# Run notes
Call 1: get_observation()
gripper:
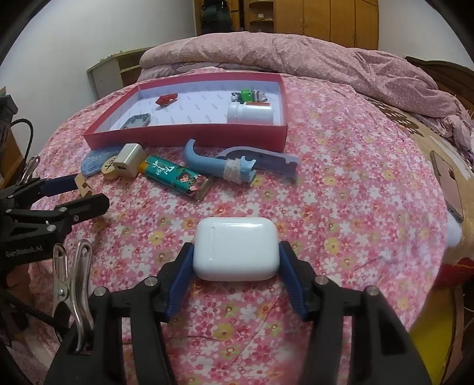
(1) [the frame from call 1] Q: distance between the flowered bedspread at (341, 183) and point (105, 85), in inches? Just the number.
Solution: 70.1
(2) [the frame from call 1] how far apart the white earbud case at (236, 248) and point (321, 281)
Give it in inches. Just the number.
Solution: 2.1
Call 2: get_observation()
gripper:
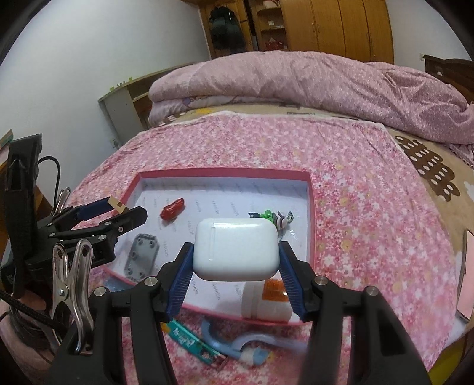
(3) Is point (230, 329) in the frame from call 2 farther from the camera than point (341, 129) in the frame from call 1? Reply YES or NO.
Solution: NO
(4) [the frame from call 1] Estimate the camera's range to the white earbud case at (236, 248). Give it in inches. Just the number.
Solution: 4.2
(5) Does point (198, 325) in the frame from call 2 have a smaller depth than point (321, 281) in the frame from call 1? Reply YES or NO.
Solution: NO
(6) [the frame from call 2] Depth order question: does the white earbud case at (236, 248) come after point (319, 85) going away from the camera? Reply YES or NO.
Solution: NO
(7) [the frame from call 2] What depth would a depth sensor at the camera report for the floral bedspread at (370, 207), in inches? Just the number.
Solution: 7.2
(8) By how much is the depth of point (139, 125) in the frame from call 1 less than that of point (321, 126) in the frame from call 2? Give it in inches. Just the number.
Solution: 6.4
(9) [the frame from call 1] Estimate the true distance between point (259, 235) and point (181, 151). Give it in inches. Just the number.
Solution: 5.1
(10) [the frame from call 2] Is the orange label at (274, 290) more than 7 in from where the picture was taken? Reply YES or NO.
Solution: NO
